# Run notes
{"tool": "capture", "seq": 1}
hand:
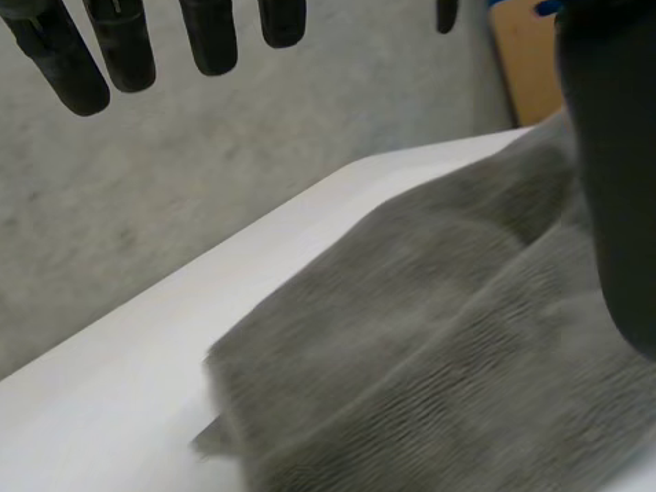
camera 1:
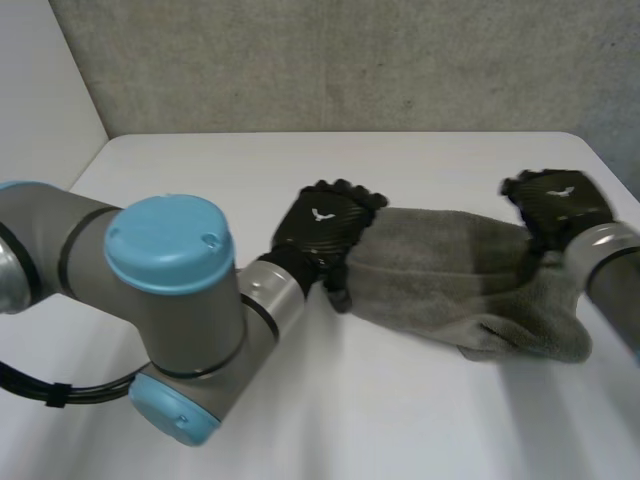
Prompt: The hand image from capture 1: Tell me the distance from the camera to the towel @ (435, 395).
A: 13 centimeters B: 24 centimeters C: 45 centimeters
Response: B

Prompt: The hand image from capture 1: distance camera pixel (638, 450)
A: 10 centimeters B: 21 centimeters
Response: B

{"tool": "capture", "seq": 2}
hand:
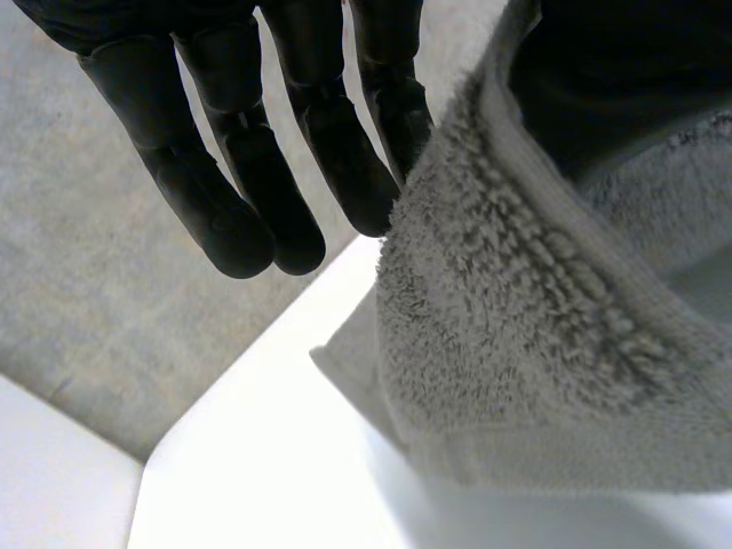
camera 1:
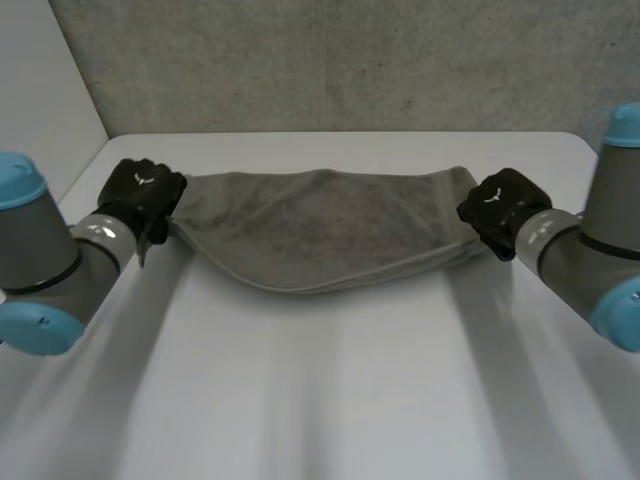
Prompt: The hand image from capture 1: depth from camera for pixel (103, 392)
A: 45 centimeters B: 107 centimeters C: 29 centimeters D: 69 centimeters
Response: A

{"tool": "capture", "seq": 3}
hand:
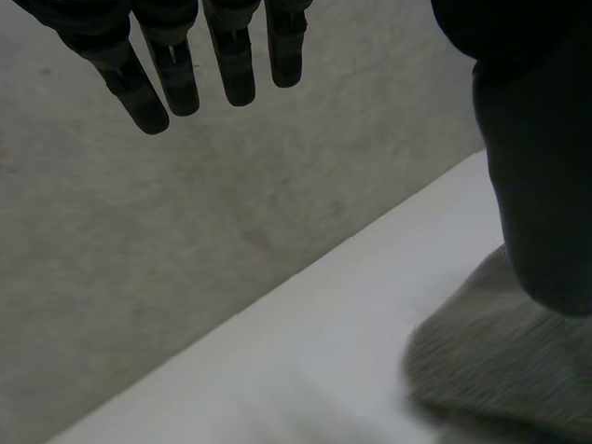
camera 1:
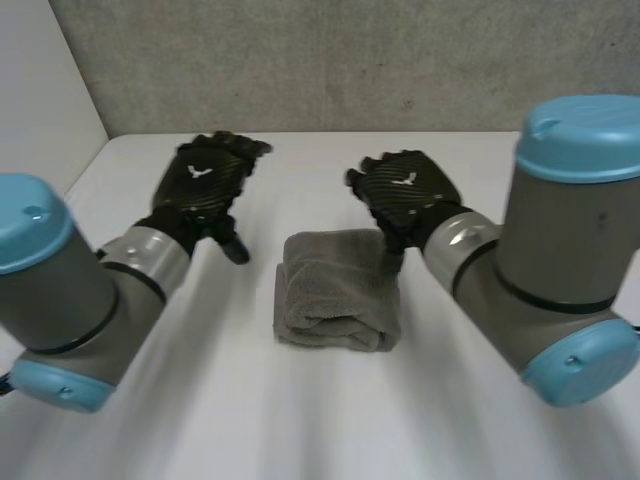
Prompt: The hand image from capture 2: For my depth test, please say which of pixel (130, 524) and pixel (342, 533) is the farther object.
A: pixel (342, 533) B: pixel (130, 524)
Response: B

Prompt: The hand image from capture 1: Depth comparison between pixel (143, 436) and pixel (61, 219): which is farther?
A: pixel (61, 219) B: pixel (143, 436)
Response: A

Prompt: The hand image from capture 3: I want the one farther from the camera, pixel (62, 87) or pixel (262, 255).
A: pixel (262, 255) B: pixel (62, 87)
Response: A

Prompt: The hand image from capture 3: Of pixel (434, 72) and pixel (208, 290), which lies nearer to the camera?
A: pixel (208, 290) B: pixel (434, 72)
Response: A

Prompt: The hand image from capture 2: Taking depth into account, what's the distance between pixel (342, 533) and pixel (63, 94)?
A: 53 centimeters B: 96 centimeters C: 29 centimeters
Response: A

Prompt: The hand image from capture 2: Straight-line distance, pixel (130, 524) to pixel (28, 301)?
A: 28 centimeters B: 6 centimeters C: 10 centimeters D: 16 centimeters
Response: A

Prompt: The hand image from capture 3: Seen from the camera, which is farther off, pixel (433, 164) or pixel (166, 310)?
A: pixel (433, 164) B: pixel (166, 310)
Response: A

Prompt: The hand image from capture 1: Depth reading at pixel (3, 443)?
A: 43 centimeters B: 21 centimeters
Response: A

